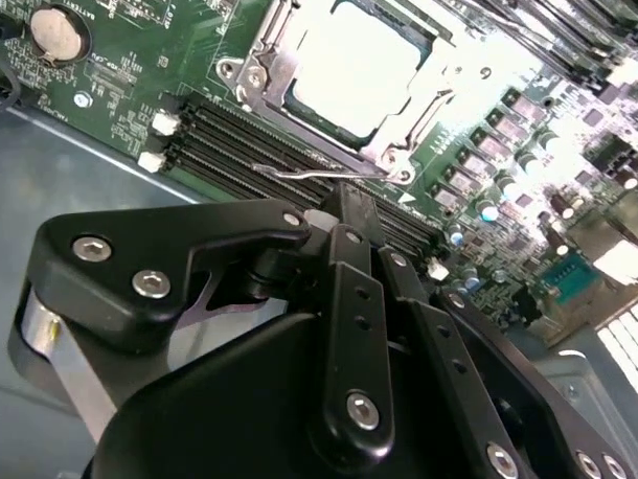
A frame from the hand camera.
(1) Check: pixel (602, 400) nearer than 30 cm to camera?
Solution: Yes
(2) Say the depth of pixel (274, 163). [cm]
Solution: 20 cm.
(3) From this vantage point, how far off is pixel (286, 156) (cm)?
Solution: Depth: 20 cm.
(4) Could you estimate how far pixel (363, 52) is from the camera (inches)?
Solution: I'd estimate 6 in.
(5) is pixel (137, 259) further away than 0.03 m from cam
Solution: Yes
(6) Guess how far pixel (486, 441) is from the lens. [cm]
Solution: That's 7 cm.
